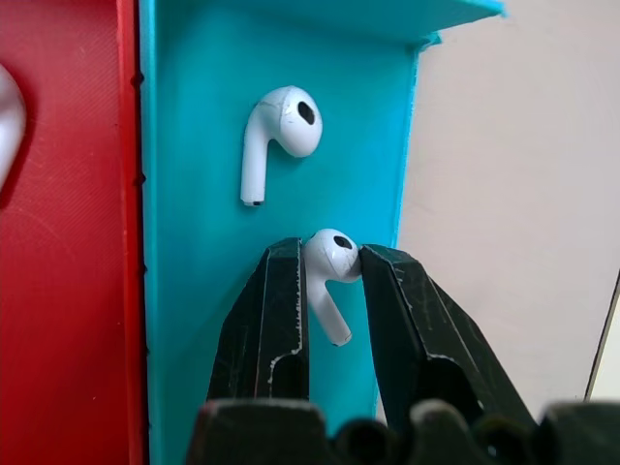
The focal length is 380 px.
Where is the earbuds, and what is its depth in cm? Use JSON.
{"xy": [329, 321], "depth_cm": 10.4}
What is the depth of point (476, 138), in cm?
13.0
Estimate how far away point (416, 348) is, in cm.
6.2
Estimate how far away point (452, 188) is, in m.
0.130
